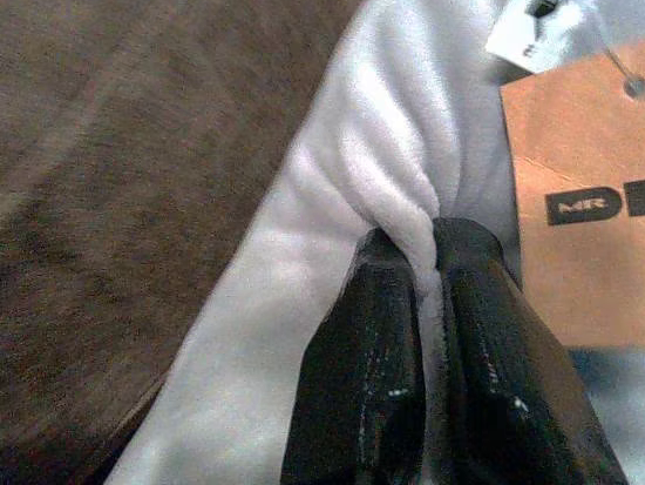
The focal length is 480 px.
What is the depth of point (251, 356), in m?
0.109
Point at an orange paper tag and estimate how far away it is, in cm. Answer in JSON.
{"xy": [633, 190], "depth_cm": 8.3}
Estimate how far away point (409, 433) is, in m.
0.063
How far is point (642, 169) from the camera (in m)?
0.083
